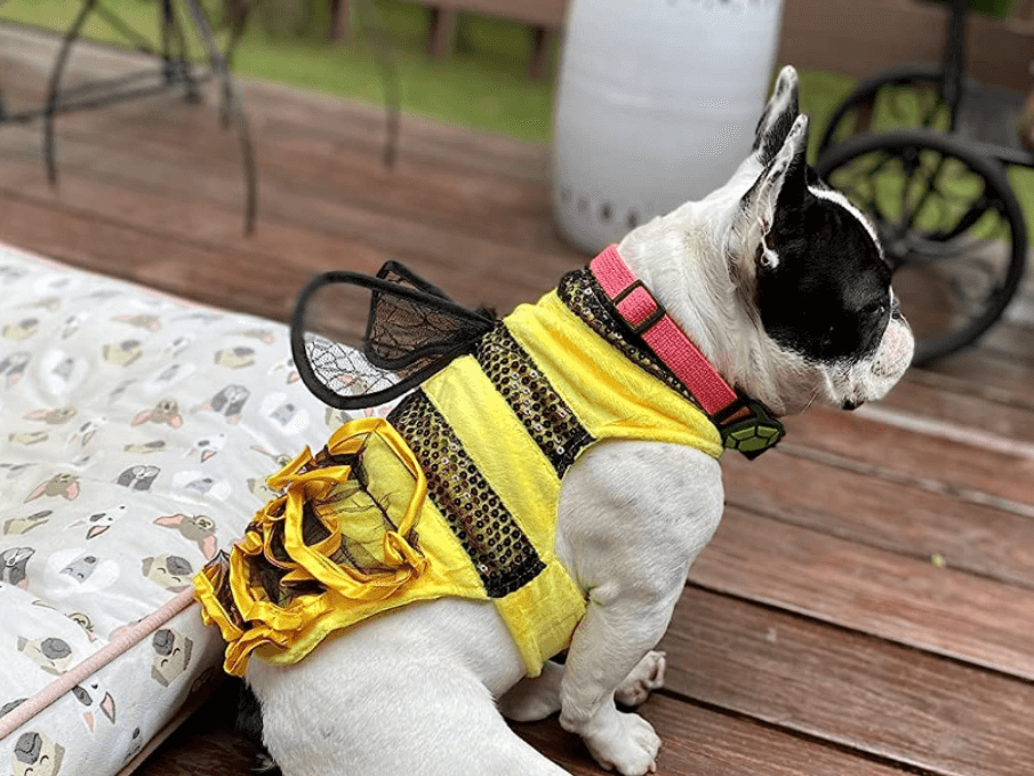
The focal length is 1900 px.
Euclidean distance the bumble bee dog costume at [474, 476] to the plastic buckle on collar at [747, 428]	161 mm
the plastic buckle on collar at [747, 428] aperture needed	31 mm
lens-to-plastic buckle on collar at [747, 428] distance	1091 mm
the yellow tulle ruffle at [315, 562] ↔ the dog at [625, 554] distance	174 mm
